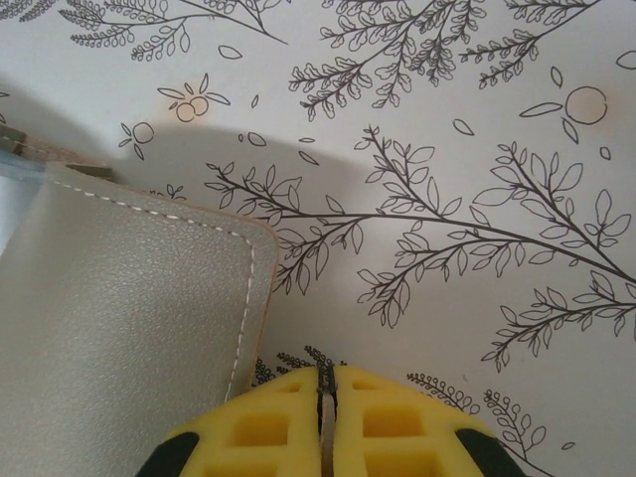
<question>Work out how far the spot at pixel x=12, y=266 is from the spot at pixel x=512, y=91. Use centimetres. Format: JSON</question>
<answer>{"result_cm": 12}</answer>
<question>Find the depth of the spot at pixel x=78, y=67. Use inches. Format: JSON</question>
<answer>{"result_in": 4}</answer>
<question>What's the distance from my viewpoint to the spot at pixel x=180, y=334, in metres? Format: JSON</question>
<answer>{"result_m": 0.08}</answer>
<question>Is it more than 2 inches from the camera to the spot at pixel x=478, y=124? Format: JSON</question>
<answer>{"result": true}</answer>
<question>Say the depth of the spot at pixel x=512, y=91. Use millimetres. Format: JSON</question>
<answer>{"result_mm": 90}</answer>
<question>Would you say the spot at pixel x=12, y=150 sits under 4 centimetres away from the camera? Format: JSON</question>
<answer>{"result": false}</answer>
